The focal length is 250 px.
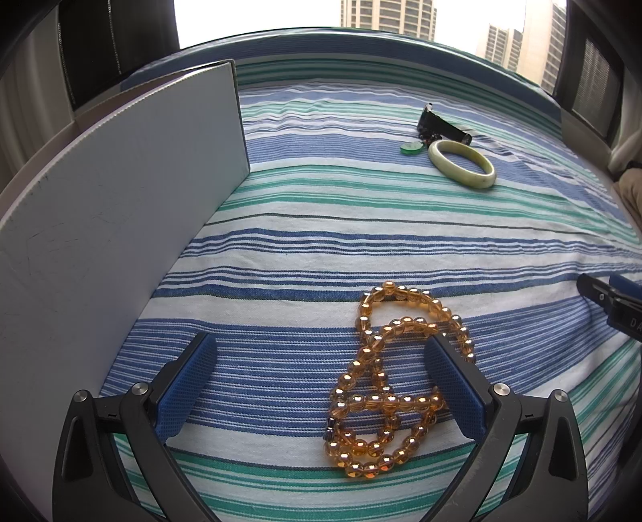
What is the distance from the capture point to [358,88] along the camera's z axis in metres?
0.36

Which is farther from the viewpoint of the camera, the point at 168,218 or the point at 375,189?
the point at 375,189

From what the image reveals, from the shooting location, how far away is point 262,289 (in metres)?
0.12

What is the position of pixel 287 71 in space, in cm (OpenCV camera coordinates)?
(-6.2, -39.1, 38.0)

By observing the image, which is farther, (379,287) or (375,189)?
(375,189)

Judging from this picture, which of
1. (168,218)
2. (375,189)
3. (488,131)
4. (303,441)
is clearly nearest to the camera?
(303,441)

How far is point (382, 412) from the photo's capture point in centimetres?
9.0

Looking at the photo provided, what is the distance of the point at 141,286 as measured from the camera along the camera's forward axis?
0.11 metres

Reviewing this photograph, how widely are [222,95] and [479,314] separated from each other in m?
0.20

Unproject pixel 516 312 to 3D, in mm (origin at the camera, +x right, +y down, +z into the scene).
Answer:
(121, 28, 113)

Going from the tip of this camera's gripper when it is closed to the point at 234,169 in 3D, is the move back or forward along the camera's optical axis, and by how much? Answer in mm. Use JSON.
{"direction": "forward", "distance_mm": 38}

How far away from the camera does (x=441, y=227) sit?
0.15m

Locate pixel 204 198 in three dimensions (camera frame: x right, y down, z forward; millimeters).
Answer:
(-75, -45, 148)

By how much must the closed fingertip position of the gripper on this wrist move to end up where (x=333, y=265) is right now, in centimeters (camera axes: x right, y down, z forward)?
(0.9, -3.5, 0.4)

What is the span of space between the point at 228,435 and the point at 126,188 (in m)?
0.12

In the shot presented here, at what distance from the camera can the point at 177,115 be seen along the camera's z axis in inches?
3.89

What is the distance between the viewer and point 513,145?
27.2 cm

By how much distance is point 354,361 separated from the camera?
0.10 meters

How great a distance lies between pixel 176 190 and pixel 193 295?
0.201ft

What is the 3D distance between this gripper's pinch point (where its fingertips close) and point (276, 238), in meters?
0.06

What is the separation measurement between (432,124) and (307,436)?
0.31 meters

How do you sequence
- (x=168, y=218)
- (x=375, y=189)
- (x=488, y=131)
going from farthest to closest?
(x=488, y=131), (x=375, y=189), (x=168, y=218)

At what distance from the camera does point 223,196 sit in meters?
0.17

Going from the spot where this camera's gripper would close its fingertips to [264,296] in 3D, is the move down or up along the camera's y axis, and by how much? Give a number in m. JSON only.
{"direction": "up", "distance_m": 0.019}

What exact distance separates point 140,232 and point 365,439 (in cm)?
14.5

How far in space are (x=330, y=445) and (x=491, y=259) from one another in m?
0.15

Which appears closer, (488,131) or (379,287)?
(379,287)
